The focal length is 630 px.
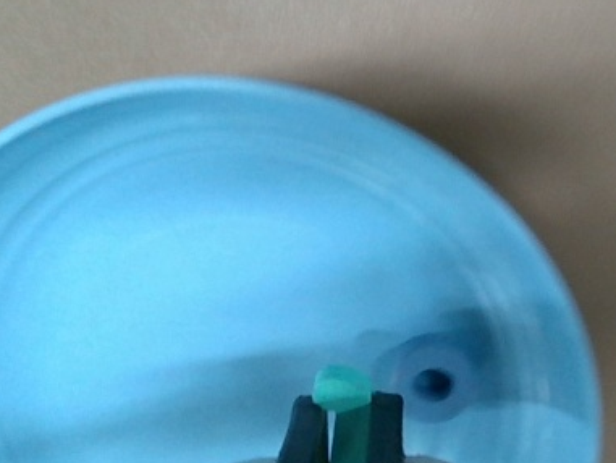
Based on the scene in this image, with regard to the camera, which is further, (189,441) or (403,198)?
(189,441)

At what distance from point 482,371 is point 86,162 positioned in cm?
12.3

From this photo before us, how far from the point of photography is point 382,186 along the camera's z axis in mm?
163

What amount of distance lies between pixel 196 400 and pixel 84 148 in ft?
0.269

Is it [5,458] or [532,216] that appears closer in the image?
[532,216]

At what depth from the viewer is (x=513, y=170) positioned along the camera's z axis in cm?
16.9

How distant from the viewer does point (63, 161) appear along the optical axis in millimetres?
167

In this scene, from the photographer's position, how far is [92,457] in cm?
20.7

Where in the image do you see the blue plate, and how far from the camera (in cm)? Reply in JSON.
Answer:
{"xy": [109, 285], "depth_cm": 19.0}

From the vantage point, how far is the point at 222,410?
197 mm

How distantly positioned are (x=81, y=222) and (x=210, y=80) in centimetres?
5.9

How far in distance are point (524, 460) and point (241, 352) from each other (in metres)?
0.088

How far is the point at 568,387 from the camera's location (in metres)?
0.163

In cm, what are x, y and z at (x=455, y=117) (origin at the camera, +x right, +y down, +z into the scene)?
(4.0, -3.1, 16.7)

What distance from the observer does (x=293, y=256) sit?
0.180 meters

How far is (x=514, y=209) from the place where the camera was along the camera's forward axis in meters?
0.172

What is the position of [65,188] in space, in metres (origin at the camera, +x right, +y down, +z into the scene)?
(-0.063, -0.012, 0.174)
